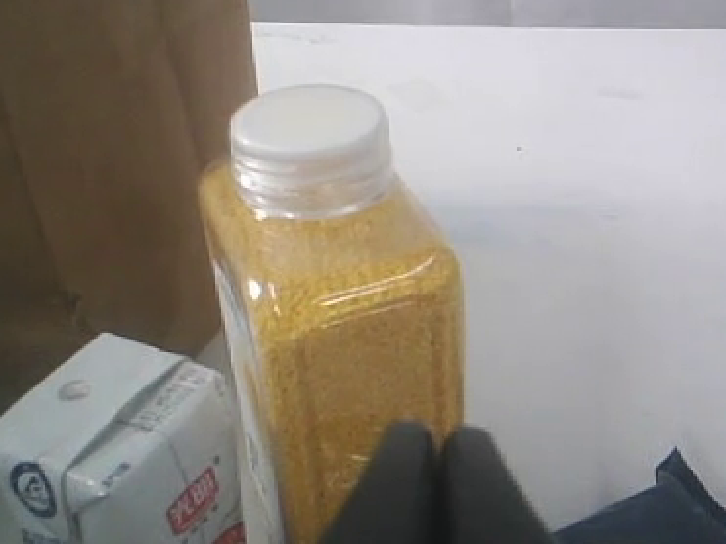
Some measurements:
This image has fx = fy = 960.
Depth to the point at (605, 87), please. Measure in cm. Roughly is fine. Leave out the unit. 60
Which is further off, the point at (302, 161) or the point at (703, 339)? point at (703, 339)
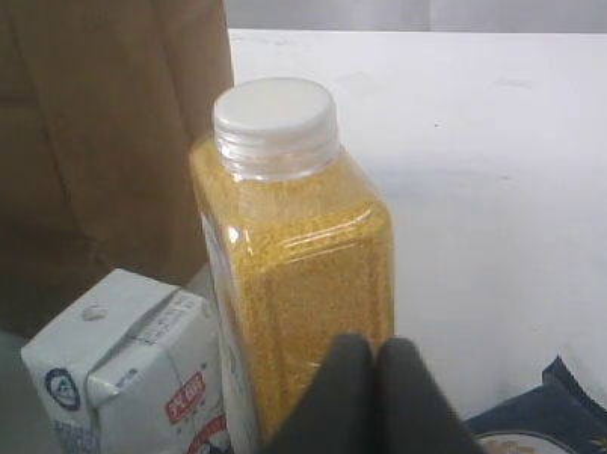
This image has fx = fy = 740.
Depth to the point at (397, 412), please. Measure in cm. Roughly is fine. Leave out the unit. 8
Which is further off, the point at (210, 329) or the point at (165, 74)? point at (165, 74)
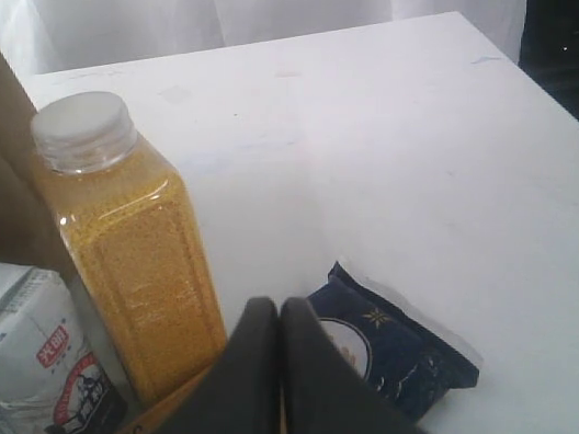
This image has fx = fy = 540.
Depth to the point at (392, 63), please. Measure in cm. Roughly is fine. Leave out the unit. 59
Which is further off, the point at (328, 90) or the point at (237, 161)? point at (328, 90)
